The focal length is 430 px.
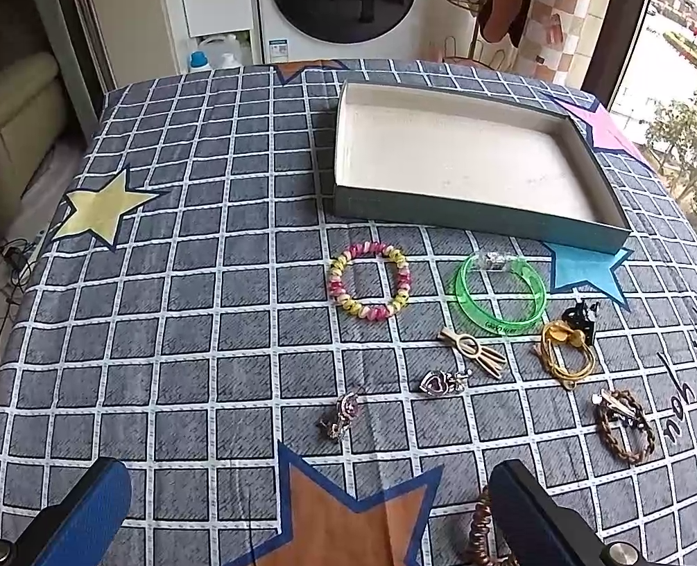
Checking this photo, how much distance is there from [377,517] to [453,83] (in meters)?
0.561

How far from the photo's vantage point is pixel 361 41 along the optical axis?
140.9 cm

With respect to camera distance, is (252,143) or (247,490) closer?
(247,490)

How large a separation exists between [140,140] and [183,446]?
0.374 metres

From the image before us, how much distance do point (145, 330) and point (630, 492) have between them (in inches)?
15.28

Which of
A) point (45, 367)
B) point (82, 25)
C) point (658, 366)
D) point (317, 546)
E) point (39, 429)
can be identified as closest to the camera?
point (317, 546)

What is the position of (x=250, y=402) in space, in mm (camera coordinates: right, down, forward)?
(-64, 78, 267)

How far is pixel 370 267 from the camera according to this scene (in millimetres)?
341

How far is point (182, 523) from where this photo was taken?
216 millimetres

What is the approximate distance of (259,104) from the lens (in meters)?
0.497

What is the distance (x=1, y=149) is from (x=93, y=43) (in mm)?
399

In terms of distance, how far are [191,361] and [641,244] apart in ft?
1.509

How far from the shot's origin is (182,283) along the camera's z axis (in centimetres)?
32.5

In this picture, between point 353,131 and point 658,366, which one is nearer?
point 658,366

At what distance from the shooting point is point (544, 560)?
0.072 metres

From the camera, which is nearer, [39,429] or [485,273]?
[39,429]

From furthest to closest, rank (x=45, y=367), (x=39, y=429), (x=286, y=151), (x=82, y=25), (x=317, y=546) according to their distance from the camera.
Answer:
(x=82, y=25)
(x=286, y=151)
(x=45, y=367)
(x=39, y=429)
(x=317, y=546)

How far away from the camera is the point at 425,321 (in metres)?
0.315

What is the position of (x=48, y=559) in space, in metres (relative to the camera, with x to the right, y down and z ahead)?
(-0.057, 0.052, 0.054)

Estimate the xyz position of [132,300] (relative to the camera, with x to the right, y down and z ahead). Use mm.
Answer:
(-173, 10, 313)

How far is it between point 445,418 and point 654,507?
19.1cm

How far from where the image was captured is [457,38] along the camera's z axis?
4.672 ft

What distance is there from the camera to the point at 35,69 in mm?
901
